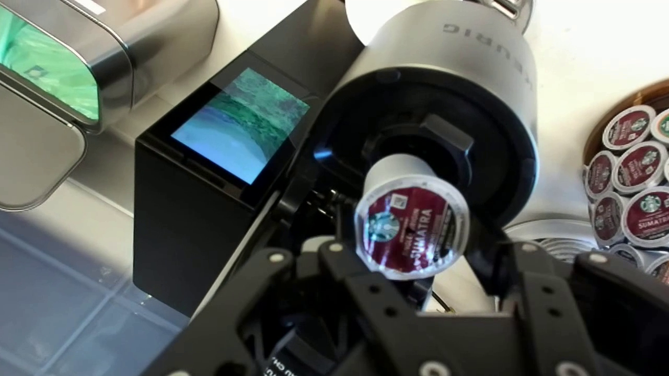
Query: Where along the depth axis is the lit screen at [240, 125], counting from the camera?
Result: The camera is 0.255 metres from the lit screen at [240, 125].
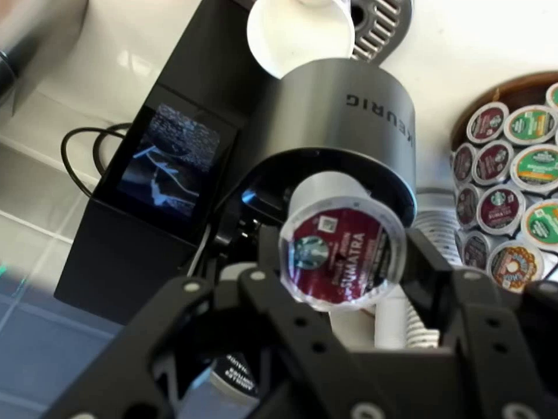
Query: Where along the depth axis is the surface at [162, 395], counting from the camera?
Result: The camera is 0.083 metres from the surface at [162, 395].
